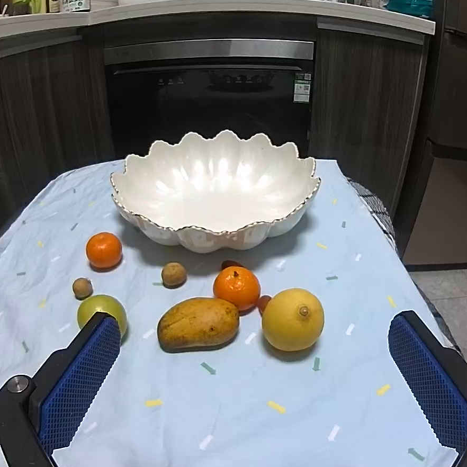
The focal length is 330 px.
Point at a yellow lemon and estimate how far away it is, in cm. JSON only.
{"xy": [292, 319], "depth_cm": 24.8}
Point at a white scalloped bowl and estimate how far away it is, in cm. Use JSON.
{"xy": [200, 195], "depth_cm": 50.7}
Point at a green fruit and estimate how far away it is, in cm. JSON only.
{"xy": [100, 302], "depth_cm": 26.5}
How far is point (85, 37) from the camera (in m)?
0.722
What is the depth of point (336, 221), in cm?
45.3
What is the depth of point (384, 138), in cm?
92.2
